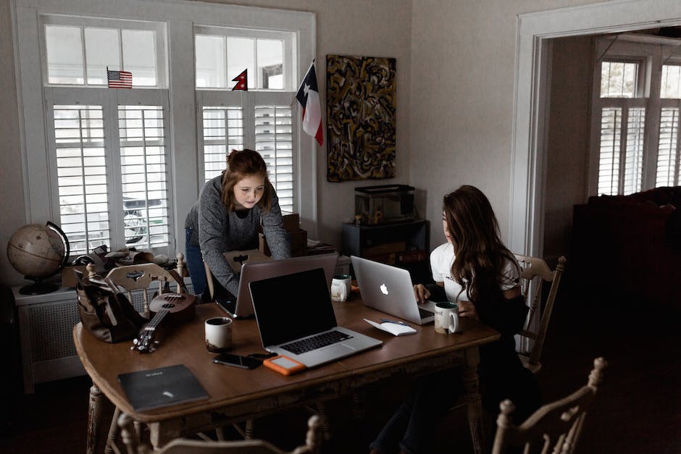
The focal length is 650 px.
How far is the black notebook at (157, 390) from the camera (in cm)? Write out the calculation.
Edge pixels: (124, 394), (199, 381)
True span across the view ≈ 23.4 cm
Span in pixels = √((199 − 124)² + (394 − 381)²) = 76 px
Depth = focal length × true span ÷ span in pixels = 650 × 23.4 ÷ 76 = 200.1 cm
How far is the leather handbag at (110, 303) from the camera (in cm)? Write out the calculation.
Edge pixels: (75, 275), (146, 322)
True span across the view ≈ 31.4 cm
Span in pixels = √((146 − 75)² + (322 − 275)²) = 85 px
Depth = focal length × true span ÷ span in pixels = 650 × 31.4 ÷ 85 = 240.1 cm
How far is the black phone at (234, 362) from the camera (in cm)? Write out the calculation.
Edge pixels: (213, 357), (261, 364)
True span across the view ≈ 16.4 cm
Span in pixels = √((261 − 213)² + (364 − 357)²) = 49 px
Depth = focal length × true span ÷ span in pixels = 650 × 16.4 ÷ 49 = 217.6 cm
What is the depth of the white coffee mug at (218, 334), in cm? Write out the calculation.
Edge pixels: (218, 317), (218, 351)
True span across the view ≈ 12.3 cm
Span in pixels = 351 − 317 = 34 px
Depth = focal length × true span ÷ span in pixels = 650 × 12.3 ÷ 34 = 235.1 cm
